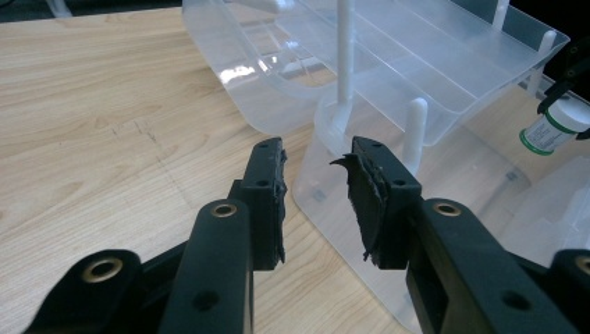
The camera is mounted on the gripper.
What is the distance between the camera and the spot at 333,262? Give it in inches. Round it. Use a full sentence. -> Measured from the camera, the spot at 333,262 is 10 inches away.
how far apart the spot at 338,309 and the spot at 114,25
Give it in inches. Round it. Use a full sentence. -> Measured in 3D, the distance from the spot at 338,309 to the spot at 114,25 is 16 inches.
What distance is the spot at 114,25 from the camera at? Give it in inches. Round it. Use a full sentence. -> The picture puts the spot at 114,25 at a depth of 15 inches.
